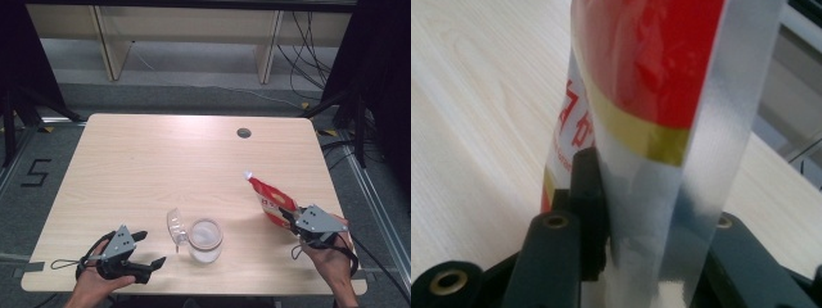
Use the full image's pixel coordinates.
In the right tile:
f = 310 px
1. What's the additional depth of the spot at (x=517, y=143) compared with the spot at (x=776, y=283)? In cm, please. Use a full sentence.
Subtracting the depth of the spot at (x=776, y=283) from that of the spot at (x=517, y=143) gives 18.5 cm.
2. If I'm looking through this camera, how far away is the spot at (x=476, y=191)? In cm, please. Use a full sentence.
In this image, the depth of the spot at (x=476, y=191) is roughly 19.8 cm.
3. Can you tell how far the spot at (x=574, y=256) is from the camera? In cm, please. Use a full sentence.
The estimated depth of the spot at (x=574, y=256) from the camera is 6.1 cm.
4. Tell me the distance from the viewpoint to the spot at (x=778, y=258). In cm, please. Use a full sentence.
The picture puts the spot at (x=778, y=258) at a depth of 32.0 cm.
